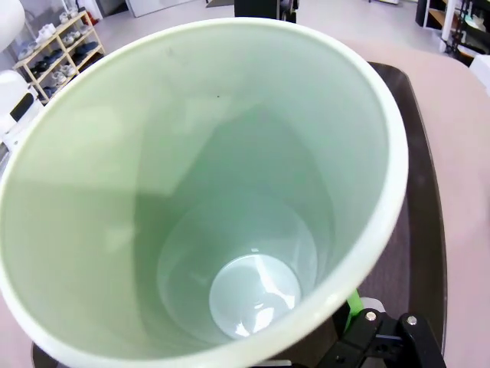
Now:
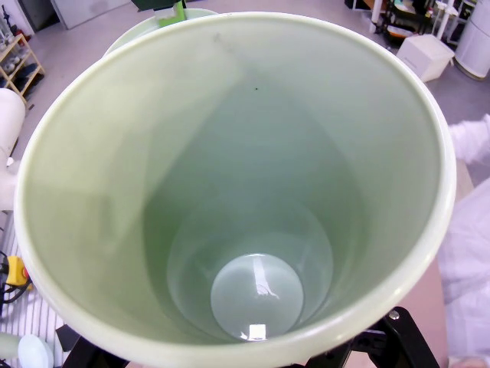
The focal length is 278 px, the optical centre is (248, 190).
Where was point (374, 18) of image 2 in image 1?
[444, 35]
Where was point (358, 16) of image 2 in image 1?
[429, 34]
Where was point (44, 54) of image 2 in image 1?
[107, 36]
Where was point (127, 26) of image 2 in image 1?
[193, 19]
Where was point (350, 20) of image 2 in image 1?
[420, 38]
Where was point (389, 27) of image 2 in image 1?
[459, 47]
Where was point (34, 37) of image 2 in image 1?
[102, 21]
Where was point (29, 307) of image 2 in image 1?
out of view
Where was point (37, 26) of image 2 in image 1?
[106, 12]
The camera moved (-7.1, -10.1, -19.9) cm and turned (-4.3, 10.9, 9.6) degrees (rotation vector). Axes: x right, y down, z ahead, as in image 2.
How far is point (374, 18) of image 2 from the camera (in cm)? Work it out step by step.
Same point in image 1: (444, 35)
Lens distortion: too large to triangulate
Depth by eye ≈ 202.9 cm
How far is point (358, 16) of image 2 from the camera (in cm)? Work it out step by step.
Same point in image 1: (429, 34)
Lens distortion: too large to triangulate
Depth by eye ≈ 229.5 cm
